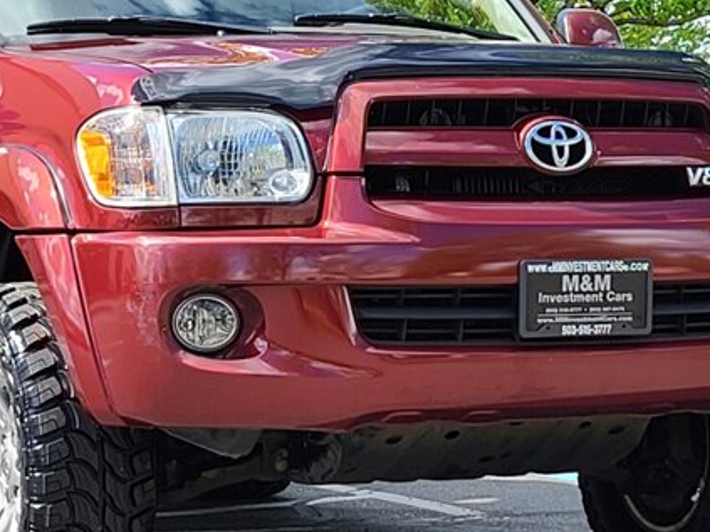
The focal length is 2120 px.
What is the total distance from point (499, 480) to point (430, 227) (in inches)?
179

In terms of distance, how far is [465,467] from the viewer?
5.24 metres

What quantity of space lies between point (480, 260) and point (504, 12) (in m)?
2.08

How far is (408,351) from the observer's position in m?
4.77

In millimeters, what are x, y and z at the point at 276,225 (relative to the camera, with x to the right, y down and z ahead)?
(-176, -90, 4720)

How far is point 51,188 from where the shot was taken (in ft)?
16.1

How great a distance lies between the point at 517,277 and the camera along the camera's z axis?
483 centimetres

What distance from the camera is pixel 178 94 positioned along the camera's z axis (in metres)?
4.76

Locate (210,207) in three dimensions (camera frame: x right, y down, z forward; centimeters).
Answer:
(-32, -13, 470)

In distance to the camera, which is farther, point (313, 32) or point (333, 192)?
point (313, 32)

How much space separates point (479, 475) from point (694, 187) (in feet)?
3.00

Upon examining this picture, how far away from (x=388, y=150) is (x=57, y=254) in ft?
2.63

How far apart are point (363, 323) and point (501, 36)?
190 centimetres

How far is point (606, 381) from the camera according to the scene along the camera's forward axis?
16.2 feet

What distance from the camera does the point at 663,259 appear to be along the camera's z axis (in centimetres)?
498

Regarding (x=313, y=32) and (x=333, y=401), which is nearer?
(x=333, y=401)

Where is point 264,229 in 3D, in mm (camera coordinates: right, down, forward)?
(-201, -82, 4711)

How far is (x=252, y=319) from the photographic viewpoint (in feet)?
15.4

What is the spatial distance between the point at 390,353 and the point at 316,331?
18 cm

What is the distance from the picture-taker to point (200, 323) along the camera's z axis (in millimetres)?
4704

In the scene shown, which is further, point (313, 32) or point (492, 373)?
point (313, 32)
